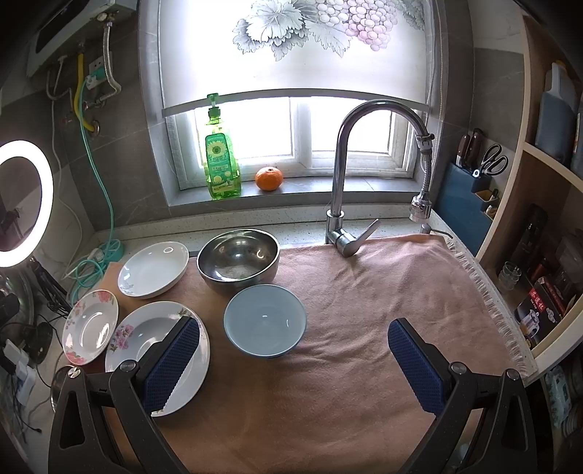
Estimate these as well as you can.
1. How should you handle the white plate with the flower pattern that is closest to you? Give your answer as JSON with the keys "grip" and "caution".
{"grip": "hold it gently by the rim and keep it level", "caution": "it may be breakable, so avoid squeezing hard or knocking it against the other dishes"}
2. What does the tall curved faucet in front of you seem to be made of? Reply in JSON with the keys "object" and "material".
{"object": "faucet", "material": "metal"}
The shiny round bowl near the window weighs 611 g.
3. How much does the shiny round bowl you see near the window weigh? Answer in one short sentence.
The shiny round bowl weighs 611 g.
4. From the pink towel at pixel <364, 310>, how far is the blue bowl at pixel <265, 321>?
0.169m
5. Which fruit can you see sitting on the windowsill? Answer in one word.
Orange
